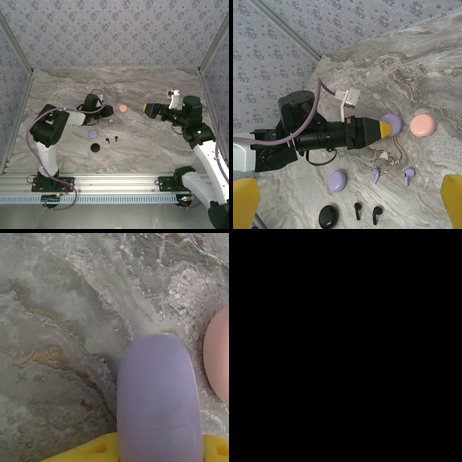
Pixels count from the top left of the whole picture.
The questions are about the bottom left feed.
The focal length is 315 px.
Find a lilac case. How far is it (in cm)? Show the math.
Pixel: (159, 399)
Endpoints: (117, 429), (200, 422)
Apparent span = sqrt((200 - 117)^2 + (429 - 422)^2) = 83 px
Actual span ≈ 1.9 cm
Depth = focal length * actual span / apparent span = 315 * 1.9 / 83 = 7.2 cm
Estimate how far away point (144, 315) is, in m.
0.122
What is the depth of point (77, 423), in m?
0.098
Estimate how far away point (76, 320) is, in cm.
10.3
